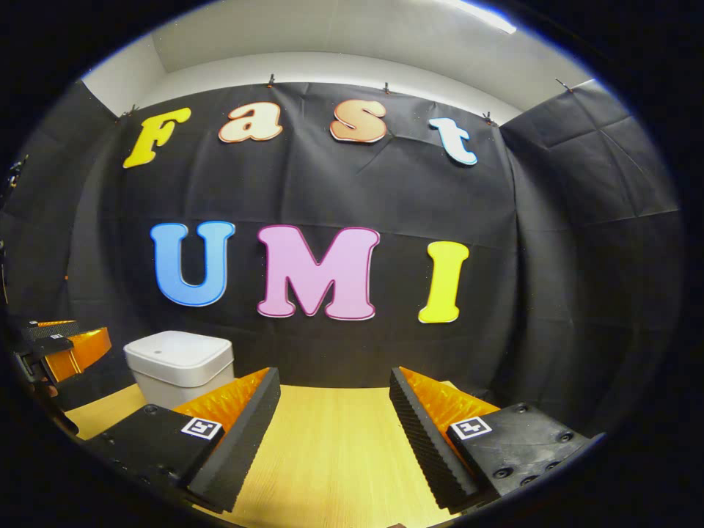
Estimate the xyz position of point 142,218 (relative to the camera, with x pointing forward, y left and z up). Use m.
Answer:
(0.548, 0.708, 0.188)

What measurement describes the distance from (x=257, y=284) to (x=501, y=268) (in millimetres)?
872

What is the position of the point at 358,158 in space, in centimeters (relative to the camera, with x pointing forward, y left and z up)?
(70.0, -3.0, 39.1)

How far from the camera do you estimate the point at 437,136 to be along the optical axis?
750 millimetres

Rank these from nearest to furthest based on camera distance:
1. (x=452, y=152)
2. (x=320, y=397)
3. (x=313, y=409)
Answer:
1. (x=313, y=409)
2. (x=320, y=397)
3. (x=452, y=152)

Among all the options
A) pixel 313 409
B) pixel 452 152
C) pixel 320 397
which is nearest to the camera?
pixel 313 409

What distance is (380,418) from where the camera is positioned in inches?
21.43

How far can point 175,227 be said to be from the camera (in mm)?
598

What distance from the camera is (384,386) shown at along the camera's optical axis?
74.8 centimetres

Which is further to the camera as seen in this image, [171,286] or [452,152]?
[452,152]

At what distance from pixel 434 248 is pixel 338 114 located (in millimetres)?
646

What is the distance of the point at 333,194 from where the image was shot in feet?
2.231

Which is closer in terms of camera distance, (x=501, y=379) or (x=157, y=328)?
(x=157, y=328)

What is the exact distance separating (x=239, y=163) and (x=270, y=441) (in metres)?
0.929

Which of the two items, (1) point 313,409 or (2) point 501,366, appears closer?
(1) point 313,409

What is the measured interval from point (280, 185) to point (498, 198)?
0.821 meters

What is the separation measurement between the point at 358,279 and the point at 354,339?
222mm

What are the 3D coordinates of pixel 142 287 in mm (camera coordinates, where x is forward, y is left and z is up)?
(577, 733, -88)

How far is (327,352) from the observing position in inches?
27.89

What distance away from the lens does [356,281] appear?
2.263ft

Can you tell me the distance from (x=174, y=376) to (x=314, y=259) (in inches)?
19.81

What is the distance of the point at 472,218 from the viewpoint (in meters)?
0.750

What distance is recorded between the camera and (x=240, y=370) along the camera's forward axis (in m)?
0.695
